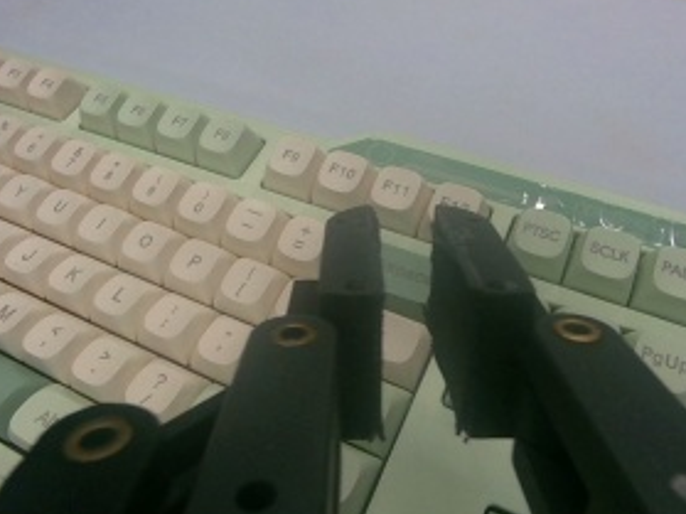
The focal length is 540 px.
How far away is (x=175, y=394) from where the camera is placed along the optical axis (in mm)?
139

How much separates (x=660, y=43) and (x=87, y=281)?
27.9cm

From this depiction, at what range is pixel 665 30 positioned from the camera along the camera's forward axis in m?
0.265

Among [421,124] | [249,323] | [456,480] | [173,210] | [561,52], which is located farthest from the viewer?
[561,52]

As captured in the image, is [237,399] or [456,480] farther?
[456,480]

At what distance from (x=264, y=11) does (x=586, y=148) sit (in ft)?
0.642

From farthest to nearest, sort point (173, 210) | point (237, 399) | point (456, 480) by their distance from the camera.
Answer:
1. point (173, 210)
2. point (456, 480)
3. point (237, 399)

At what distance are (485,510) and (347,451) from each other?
34 millimetres

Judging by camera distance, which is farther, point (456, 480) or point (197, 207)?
point (197, 207)

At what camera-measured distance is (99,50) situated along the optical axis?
29.8cm

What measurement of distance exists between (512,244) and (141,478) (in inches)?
4.72

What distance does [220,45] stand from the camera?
290 millimetres

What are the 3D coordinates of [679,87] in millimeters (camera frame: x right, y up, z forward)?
(156, 78, 239)

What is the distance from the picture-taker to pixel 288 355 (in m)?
0.070

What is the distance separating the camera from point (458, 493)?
0.124 metres

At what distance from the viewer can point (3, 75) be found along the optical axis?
0.725 ft

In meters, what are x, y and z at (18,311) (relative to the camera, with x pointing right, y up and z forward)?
(-0.095, -0.016, 0.160)

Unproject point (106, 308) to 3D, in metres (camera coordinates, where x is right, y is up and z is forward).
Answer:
(-0.068, -0.015, 0.157)

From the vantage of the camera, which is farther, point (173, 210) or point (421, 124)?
point (421, 124)

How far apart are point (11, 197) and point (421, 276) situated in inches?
5.64

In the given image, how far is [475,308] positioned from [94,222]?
14.1cm

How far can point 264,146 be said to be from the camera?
0.193 meters

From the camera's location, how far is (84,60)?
0.293m
